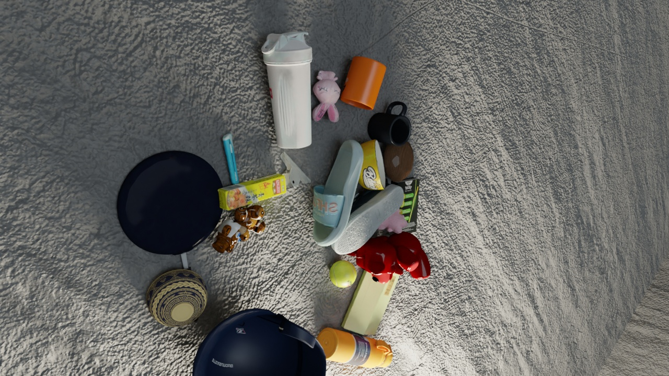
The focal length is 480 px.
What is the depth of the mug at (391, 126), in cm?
113.9
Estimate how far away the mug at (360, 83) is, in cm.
107.7
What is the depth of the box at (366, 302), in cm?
126.8
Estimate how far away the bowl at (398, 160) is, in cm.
120.0
